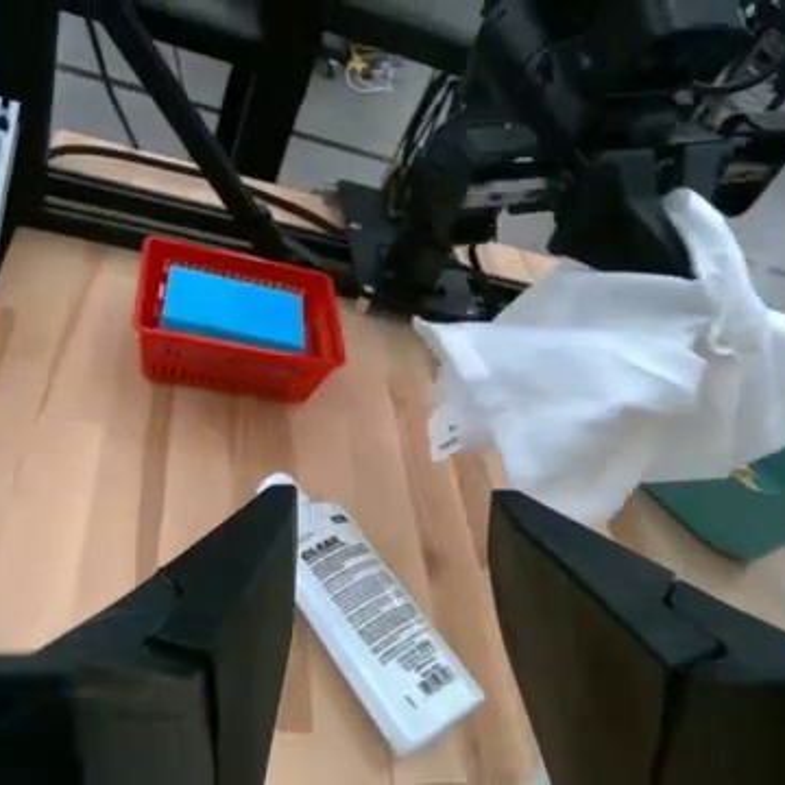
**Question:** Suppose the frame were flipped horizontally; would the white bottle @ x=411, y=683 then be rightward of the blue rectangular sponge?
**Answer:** no

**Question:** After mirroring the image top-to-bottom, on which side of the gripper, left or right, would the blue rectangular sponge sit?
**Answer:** left

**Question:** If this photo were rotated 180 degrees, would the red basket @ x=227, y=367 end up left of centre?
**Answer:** no

